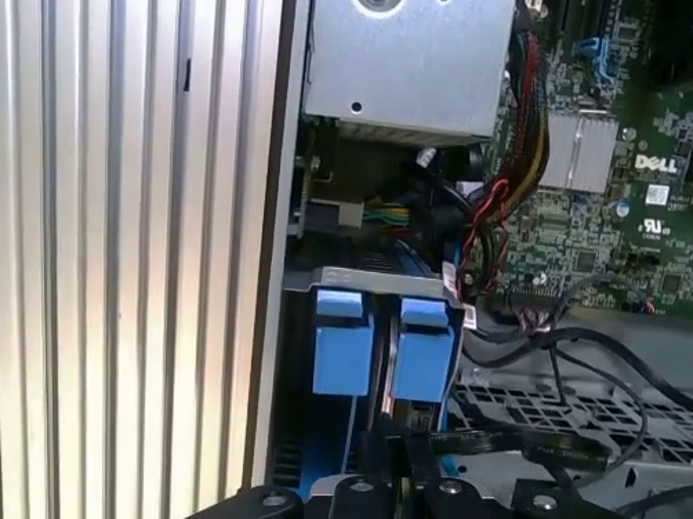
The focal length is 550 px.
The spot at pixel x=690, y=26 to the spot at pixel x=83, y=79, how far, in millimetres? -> Best guess: 325 millimetres.
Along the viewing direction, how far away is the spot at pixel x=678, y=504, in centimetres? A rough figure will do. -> Its depth is about 26 centimetres.
